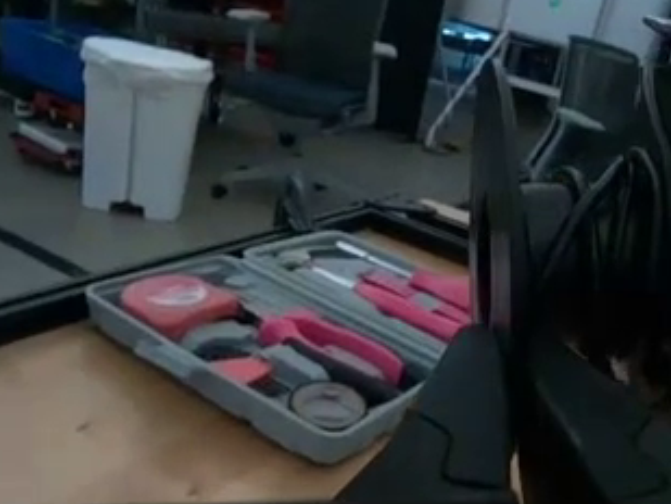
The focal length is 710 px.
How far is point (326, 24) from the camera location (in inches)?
123.77

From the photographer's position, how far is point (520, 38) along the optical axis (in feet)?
13.517

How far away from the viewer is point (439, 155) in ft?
13.840

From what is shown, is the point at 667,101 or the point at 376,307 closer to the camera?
the point at 667,101

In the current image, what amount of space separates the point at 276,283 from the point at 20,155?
3031 millimetres

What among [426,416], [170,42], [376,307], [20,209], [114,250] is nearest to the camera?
[426,416]

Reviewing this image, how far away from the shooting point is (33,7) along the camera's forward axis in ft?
11.632

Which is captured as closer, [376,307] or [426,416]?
[426,416]

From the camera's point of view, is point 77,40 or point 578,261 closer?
point 578,261

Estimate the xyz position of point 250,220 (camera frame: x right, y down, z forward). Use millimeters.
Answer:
(-327, -128, 2959)

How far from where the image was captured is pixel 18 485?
1.104 feet

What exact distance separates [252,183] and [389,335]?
2.960 metres

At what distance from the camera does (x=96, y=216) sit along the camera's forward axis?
107.08 inches

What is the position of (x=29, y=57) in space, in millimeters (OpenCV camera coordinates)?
(-1268, -822, 3198)

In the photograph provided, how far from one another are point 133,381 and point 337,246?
24.3 centimetres

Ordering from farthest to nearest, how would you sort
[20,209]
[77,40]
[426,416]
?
1. [77,40]
2. [20,209]
3. [426,416]

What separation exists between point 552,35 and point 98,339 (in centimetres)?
397.9

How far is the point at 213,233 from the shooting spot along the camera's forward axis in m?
2.741

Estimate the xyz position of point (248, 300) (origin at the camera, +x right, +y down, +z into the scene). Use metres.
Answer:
(-0.056, 0.033, 0.496)

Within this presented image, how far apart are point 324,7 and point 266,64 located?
0.391m

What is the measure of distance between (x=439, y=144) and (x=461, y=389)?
14.394 ft

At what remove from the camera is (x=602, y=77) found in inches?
125.44

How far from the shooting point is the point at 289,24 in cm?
321.9
